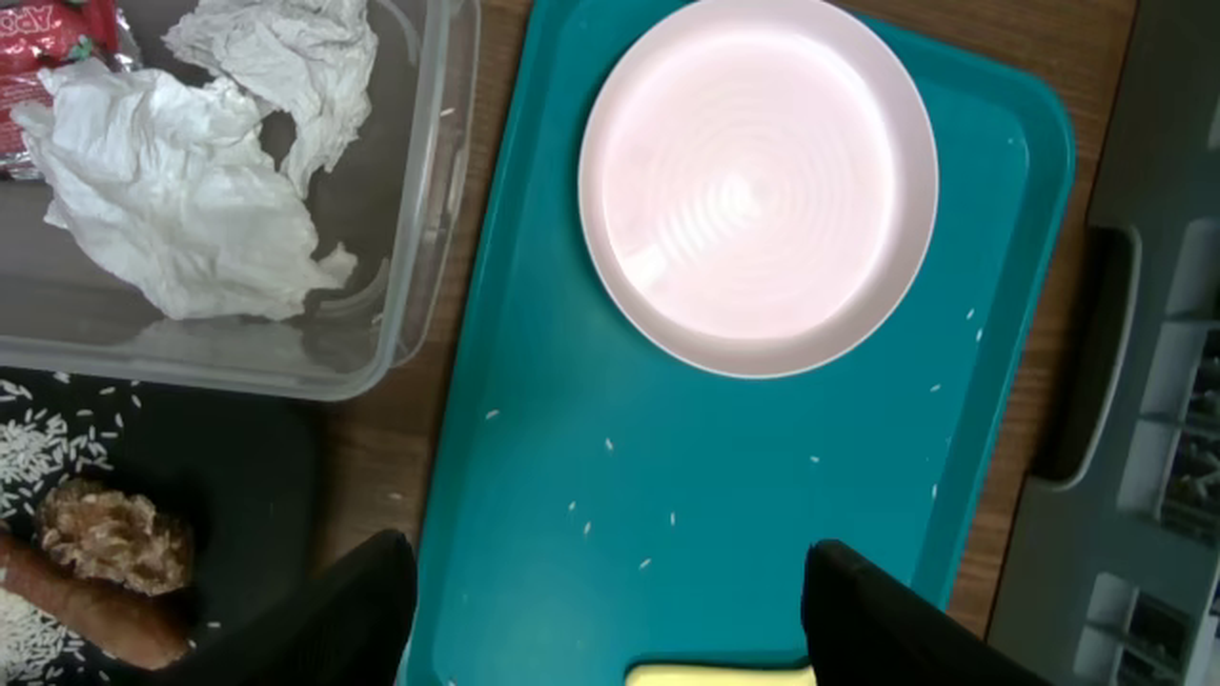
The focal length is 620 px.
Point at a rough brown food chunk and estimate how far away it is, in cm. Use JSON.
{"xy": [115, 540], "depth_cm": 27.3}
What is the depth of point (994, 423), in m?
0.352
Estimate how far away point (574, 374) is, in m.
0.319
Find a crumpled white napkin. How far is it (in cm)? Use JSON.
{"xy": [182, 181], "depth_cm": 24.5}
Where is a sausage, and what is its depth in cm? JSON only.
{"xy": [48, 595], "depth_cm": 27.3}
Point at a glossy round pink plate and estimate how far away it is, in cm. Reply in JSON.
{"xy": [757, 181], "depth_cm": 31.9}
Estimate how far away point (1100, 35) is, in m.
0.350
